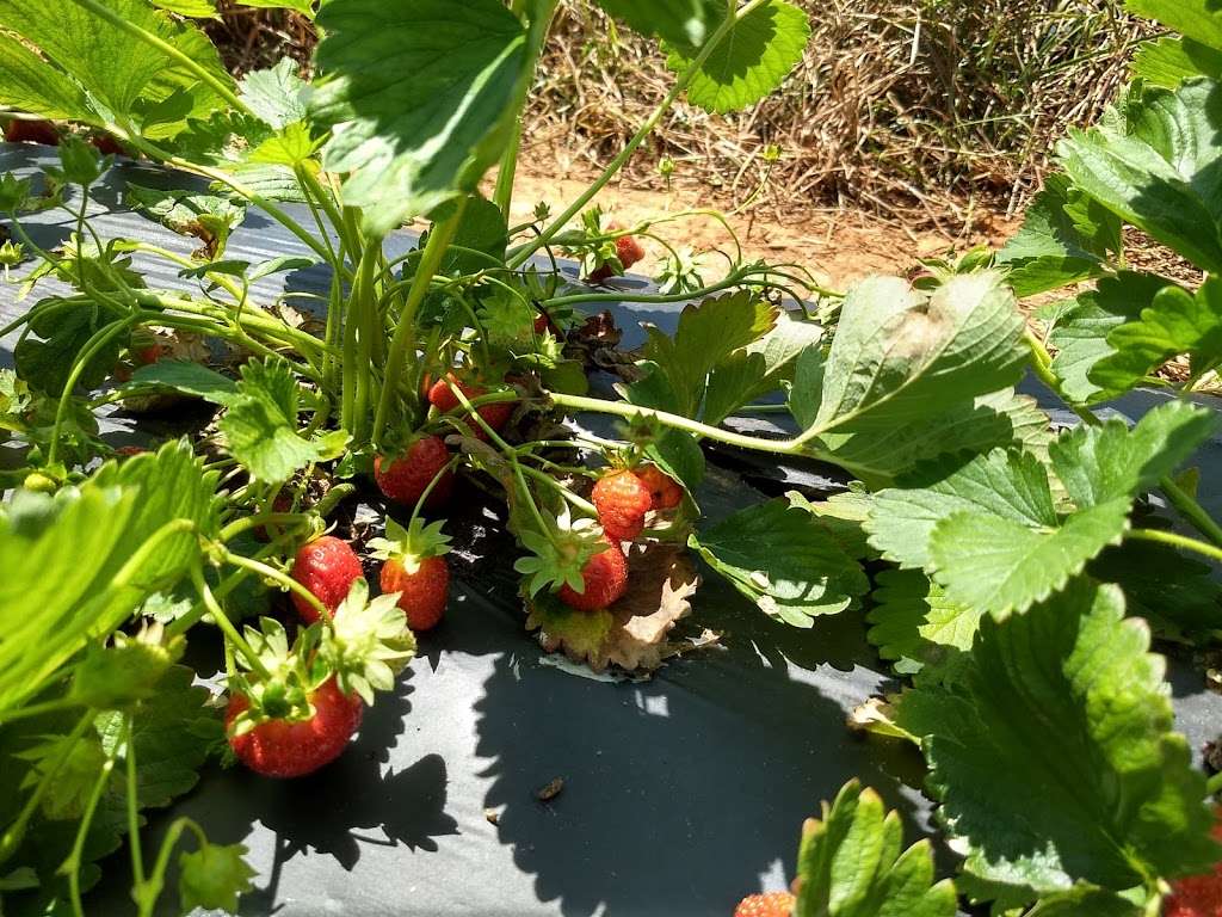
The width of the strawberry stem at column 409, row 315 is 0.2 inches.
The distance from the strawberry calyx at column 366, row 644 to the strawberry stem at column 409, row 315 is 4.4 inches.
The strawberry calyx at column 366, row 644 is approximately 1.2 inches in width.
